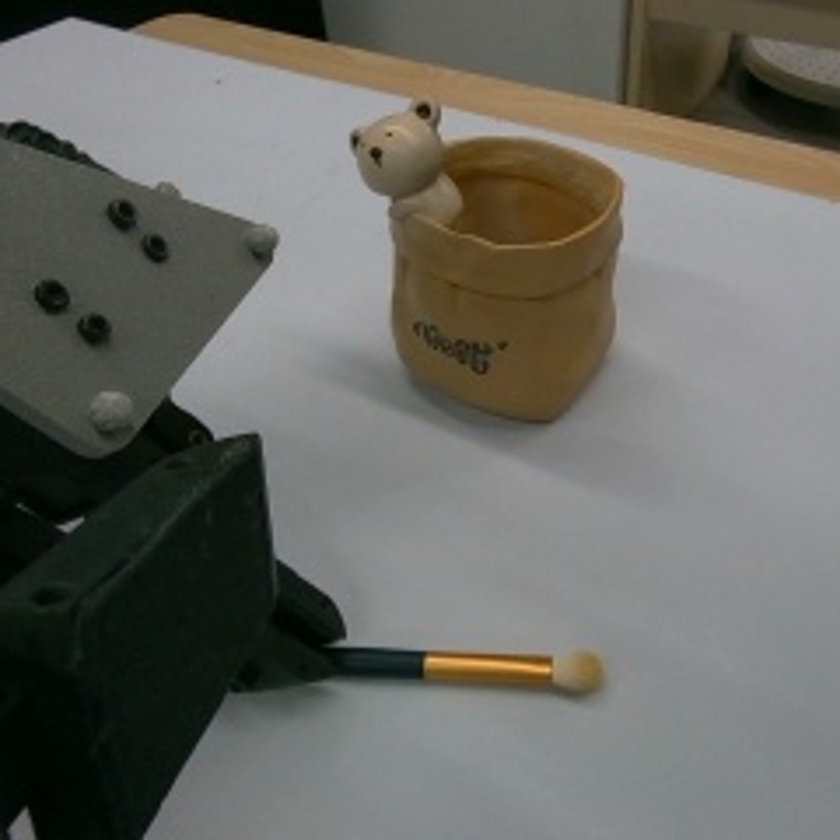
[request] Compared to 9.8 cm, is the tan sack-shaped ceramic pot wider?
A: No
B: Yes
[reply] A
